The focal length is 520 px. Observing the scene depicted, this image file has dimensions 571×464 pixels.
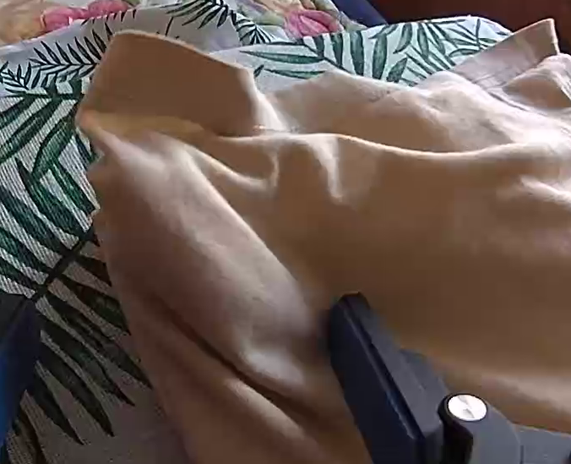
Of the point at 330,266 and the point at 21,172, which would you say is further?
the point at 21,172

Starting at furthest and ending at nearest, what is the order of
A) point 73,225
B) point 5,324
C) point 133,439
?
point 73,225
point 133,439
point 5,324

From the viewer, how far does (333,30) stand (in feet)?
2.508

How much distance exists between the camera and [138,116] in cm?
12.0

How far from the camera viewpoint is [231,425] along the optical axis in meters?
0.104

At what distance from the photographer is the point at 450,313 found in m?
0.120

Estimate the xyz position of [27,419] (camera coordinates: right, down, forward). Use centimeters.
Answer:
(-5.7, 4.5, 10.5)

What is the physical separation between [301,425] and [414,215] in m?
0.052

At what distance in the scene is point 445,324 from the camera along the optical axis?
120mm

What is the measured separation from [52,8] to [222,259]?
615 mm

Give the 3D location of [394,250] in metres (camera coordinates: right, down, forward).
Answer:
(0.025, 0.004, 0.116)

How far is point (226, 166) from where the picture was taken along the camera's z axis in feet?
0.391

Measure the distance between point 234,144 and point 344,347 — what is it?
52mm

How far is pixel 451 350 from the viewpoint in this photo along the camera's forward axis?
12.0 cm

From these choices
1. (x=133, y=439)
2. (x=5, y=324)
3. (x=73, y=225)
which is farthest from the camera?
(x=73, y=225)

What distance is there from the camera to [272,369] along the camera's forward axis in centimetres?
10.5

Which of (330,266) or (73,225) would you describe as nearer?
(330,266)

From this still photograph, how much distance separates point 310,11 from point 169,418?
2.498ft

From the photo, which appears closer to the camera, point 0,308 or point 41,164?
point 0,308

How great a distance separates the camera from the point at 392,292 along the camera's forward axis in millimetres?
118

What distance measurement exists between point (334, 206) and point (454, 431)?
56 mm

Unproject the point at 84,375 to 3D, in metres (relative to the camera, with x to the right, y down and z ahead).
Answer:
(-0.047, 0.036, 0.117)

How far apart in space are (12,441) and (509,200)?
0.132 m
